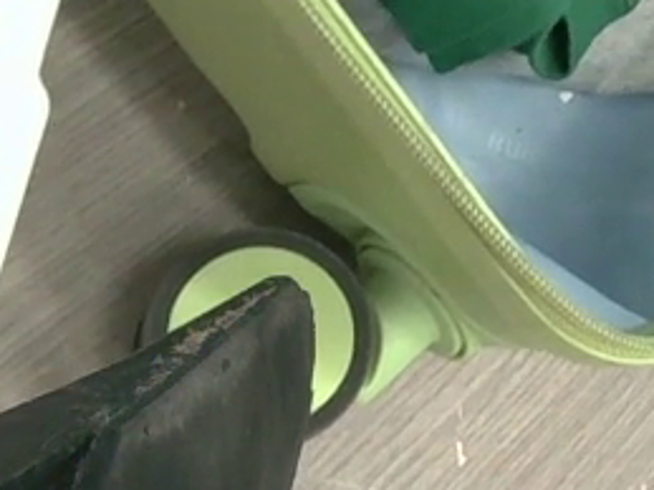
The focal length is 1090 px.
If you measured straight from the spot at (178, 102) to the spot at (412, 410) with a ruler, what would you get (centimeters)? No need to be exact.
12cm
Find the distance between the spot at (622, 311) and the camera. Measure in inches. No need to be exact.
10in
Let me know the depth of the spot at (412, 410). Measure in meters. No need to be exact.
0.35m
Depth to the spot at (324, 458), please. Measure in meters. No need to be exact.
0.34m
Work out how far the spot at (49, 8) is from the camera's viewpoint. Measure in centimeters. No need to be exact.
22cm
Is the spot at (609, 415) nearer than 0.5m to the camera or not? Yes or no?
Yes
